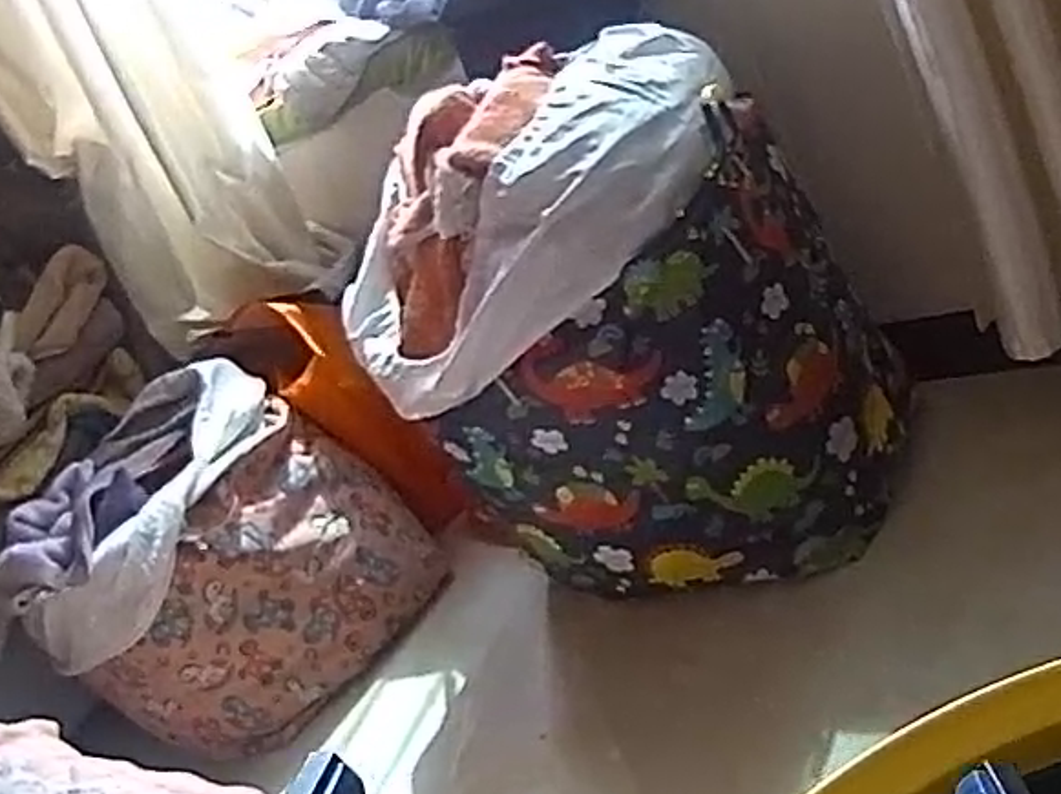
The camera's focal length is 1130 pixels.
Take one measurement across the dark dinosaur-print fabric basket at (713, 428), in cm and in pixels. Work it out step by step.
Actual size ≈ 48.7 cm
Edges: (564, 581), (837, 267)
Size in pixels = √((837 − 564)² + (581 − 267)²) = 416 px
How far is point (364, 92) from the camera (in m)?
1.590
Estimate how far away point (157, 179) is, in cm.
158.0
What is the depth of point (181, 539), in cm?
133.0
